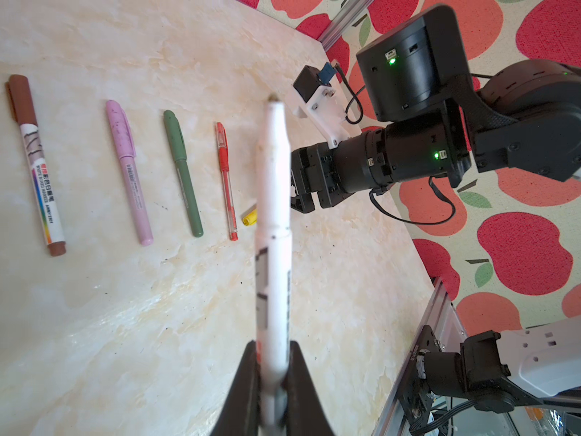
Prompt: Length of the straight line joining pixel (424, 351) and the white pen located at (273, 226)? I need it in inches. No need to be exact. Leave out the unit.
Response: 21

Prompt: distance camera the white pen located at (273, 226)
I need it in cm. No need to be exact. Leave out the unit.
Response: 6

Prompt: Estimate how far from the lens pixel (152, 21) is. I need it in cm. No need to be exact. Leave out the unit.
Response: 30

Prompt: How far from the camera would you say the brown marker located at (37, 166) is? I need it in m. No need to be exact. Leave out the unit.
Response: 0.17

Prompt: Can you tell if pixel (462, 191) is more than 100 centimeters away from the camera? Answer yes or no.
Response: No.

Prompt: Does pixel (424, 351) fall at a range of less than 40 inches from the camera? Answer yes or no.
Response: Yes.

